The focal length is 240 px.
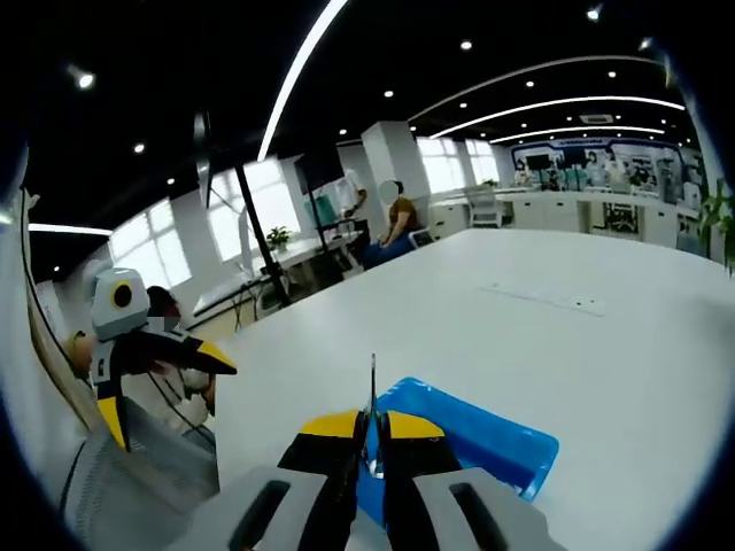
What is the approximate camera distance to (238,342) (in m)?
0.57

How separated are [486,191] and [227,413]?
2.92m

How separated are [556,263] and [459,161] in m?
5.71

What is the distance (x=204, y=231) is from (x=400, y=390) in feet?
13.79

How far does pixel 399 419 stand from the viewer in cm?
9.4

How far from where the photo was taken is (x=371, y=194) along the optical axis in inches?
168.27

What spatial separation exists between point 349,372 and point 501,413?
8.83 inches

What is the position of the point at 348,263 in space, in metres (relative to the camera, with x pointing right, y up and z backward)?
(-0.223, 0.295, -2.404)

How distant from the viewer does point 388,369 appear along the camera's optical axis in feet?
1.11

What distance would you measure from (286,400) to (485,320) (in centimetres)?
34.3

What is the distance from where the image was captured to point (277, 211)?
3786mm

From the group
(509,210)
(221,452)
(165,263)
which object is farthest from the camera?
(165,263)

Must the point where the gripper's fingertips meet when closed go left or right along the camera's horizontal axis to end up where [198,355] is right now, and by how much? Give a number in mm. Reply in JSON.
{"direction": "left", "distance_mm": 172}

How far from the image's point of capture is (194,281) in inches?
127.97

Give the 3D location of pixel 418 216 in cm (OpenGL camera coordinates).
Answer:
(45.9, 73.8, -222.1)

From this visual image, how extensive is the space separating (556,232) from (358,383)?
0.91 metres

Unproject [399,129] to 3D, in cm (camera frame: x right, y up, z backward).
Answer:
(46.8, 272.8, -334.8)

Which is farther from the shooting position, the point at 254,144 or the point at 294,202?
the point at 294,202

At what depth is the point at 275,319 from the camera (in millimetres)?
654

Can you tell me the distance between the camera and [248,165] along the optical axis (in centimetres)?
336.9

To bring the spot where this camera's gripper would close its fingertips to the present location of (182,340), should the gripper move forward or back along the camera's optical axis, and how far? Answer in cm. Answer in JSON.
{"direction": "forward", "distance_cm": 6.1}

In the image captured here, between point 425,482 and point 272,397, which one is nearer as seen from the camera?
point 425,482

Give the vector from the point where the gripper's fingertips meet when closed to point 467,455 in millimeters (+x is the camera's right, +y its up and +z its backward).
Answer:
(85, -87, -48)

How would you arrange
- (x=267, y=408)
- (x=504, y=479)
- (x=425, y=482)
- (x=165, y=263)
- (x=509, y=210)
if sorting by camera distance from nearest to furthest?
(x=425, y=482), (x=504, y=479), (x=267, y=408), (x=509, y=210), (x=165, y=263)

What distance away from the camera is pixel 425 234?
219.7 cm

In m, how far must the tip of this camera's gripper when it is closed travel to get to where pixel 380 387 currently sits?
0.19

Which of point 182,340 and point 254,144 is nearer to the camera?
point 182,340
